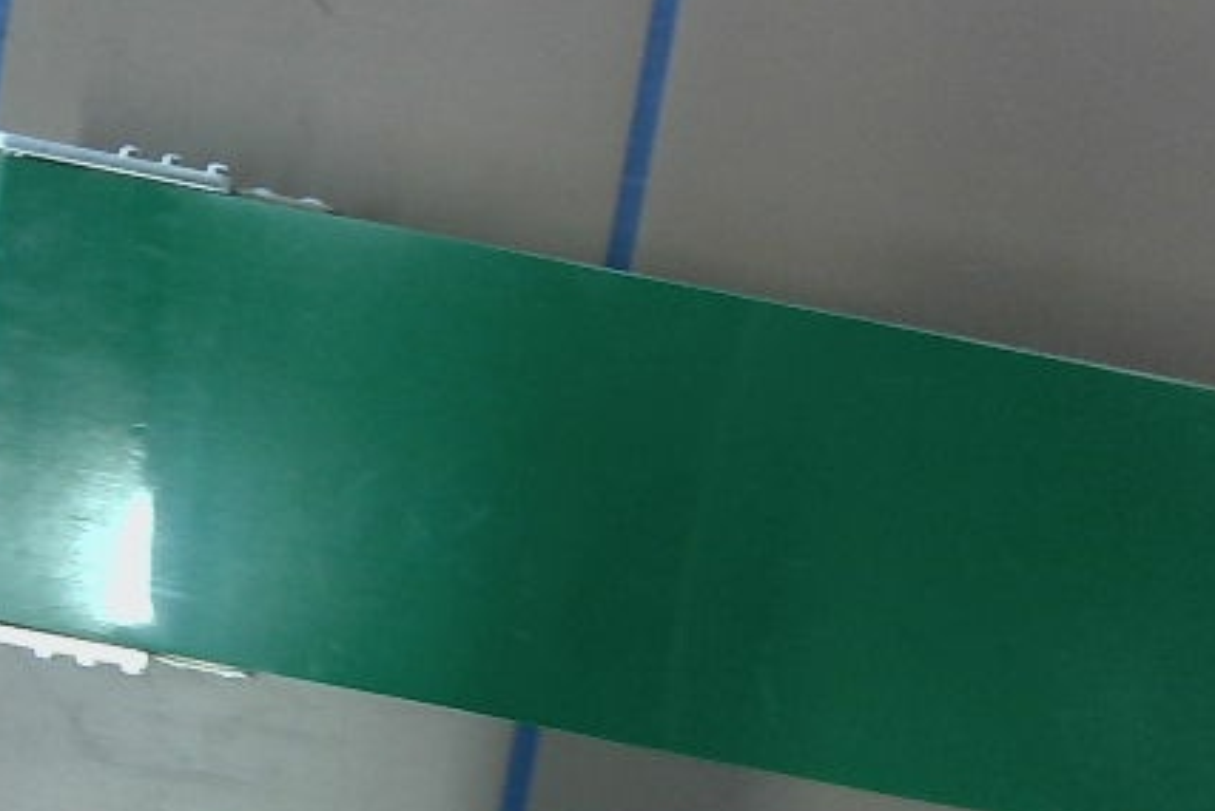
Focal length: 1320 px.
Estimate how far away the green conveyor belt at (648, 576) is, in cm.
42.6
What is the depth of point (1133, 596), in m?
0.427
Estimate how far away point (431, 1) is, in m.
0.484
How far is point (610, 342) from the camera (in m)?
0.422
